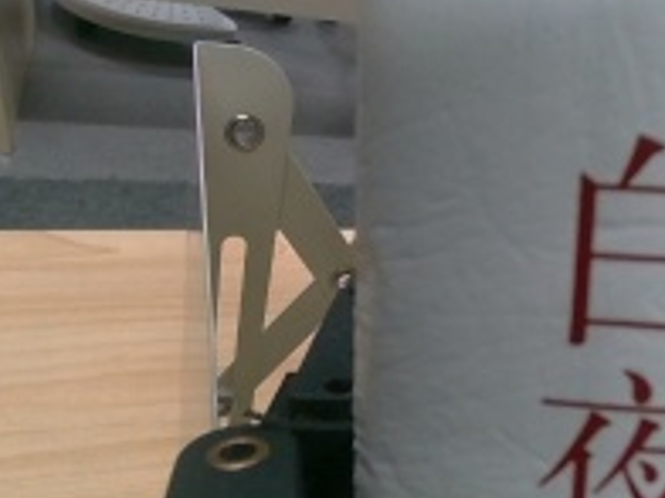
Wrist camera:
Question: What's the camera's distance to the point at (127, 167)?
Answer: About 1.473m.

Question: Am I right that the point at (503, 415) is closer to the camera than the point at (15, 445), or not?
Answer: Yes

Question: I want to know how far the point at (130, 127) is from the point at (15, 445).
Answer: Best guess: 1.371m.

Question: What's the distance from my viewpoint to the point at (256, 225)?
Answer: I'd estimate 0.212m.

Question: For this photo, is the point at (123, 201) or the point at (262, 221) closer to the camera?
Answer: The point at (262, 221) is closer to the camera.

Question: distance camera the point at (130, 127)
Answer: Depth: 1.587m.

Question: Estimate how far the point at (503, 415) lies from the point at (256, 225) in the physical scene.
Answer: Around 0.159m.

